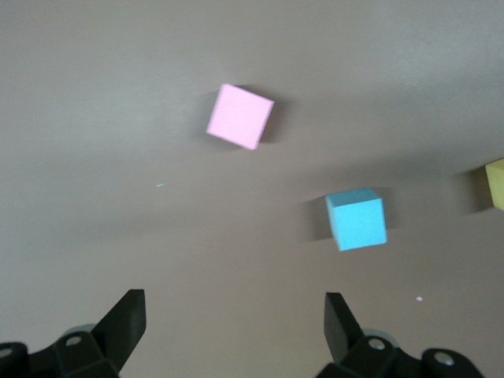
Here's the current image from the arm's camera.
Question: Point the gripper at the blue block: going by the camera picture, up or down?
Answer: Nudge it up.

Question: How far forward must the end effector still travel before its fingertips draw level with the blue block, in cm?
Answer: Approximately 21.8 centimetres.

Question: Relative to the hand, does the blue block fall on the left or right?
Answer: Right for the blue block.

